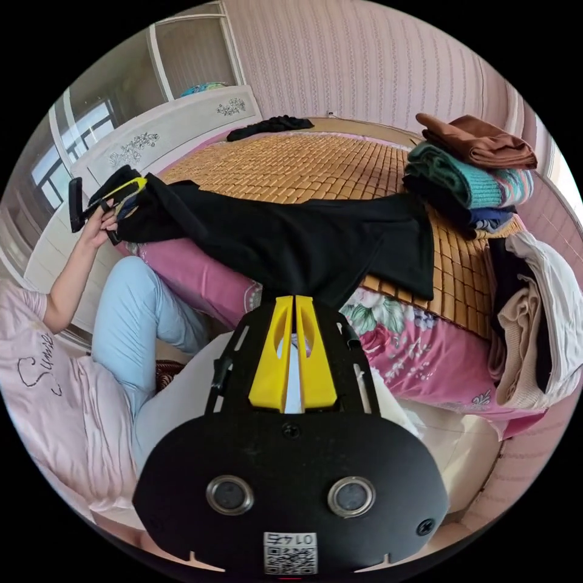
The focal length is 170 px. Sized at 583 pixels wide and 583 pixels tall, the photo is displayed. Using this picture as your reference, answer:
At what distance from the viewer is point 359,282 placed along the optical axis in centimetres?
19.8

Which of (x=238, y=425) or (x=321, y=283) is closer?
(x=238, y=425)

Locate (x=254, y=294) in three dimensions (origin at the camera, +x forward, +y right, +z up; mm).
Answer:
(233, -53, 5)

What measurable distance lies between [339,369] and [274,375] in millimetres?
28

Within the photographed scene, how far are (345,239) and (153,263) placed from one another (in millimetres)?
439

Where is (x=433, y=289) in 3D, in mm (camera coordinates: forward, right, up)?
(185, 194, 11)

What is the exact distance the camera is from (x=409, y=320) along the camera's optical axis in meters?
0.177

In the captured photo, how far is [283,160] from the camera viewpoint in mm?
451

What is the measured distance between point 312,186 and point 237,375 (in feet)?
1.265

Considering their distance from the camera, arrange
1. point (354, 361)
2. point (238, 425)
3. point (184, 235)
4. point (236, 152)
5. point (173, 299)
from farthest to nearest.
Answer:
1. point (236, 152)
2. point (173, 299)
3. point (184, 235)
4. point (354, 361)
5. point (238, 425)

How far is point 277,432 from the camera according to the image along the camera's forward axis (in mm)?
43

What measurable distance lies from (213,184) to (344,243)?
0.451 meters

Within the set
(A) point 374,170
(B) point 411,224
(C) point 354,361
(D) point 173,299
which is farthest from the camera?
(D) point 173,299

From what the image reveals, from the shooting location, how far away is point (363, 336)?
18.7 centimetres

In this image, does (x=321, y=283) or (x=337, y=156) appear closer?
(x=321, y=283)

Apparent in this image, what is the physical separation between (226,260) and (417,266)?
280 mm

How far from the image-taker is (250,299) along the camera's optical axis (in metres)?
0.236

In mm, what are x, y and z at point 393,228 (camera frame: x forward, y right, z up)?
(232, 163, 111)

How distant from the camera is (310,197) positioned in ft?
0.999

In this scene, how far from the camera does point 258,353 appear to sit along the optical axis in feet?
0.250

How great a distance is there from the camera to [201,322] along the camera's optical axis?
614 mm

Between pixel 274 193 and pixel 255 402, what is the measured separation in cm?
38.8

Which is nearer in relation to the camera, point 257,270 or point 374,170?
point 257,270
